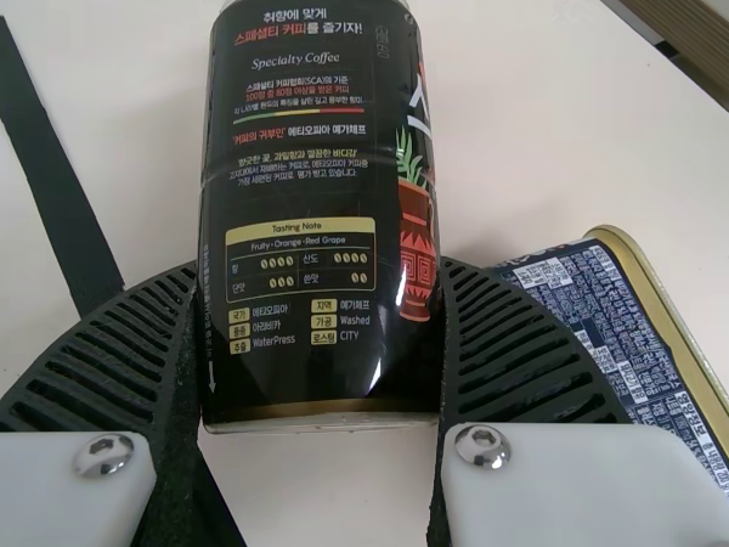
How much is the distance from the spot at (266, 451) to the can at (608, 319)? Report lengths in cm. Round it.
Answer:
A straight line from the spot at (266, 451) to the can at (608, 319) would be 12 centimetres long.
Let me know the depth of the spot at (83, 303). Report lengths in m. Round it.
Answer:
The spot at (83, 303) appears at a camera distance of 0.19 metres.
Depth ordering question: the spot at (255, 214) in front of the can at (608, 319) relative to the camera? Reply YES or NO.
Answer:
YES
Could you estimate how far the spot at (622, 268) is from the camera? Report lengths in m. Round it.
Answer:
The spot at (622, 268) has a depth from the camera of 0.14 metres.
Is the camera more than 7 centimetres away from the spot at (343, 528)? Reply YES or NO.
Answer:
YES
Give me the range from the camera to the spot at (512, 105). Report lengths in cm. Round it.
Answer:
The z-distance from the camera to the spot at (512, 105) is 25 centimetres.
